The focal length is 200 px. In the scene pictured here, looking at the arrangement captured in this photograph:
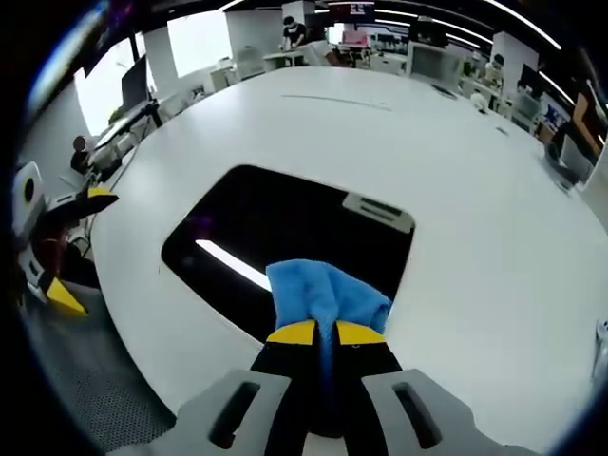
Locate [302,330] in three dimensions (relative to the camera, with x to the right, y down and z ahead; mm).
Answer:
(-7, 50, 94)

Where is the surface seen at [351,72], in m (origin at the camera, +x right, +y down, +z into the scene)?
(0.159, -0.716, 0.677)

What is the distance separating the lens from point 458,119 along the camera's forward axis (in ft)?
1.213

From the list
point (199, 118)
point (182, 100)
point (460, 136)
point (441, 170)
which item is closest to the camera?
point (441, 170)

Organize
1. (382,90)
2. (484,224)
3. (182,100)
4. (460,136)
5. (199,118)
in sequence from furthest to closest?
(182,100), (382,90), (199,118), (460,136), (484,224)

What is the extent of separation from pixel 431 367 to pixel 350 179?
0.204 meters

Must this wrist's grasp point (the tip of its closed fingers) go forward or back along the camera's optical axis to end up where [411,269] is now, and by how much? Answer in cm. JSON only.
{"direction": "forward", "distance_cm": 2.6}

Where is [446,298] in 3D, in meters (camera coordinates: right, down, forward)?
(0.107, 0.055, 0.135)

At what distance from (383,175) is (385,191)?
0.029 m

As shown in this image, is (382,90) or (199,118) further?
(382,90)

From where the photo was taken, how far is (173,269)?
0.522ft

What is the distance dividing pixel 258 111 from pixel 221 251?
1.216 feet

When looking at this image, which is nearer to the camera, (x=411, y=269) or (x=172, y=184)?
(x=411, y=269)

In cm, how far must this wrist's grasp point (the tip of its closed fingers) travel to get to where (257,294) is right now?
5.9

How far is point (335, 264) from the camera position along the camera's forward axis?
0.511ft

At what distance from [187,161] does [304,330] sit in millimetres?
343

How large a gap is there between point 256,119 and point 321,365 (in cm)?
42.4

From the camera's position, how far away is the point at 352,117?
13.03 inches

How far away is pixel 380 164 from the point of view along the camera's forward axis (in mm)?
237

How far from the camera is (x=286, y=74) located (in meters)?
0.705

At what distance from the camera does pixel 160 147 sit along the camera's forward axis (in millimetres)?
363

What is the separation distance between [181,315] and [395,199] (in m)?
0.240

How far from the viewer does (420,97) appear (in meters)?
0.457

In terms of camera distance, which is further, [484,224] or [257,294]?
[484,224]

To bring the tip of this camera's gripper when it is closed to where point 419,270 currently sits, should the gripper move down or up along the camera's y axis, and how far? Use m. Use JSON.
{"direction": "up", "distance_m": 0.024}

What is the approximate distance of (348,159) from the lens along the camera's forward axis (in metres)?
0.246

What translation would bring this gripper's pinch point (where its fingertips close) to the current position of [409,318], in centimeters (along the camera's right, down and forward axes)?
(5.9, 1.0, 0.2)
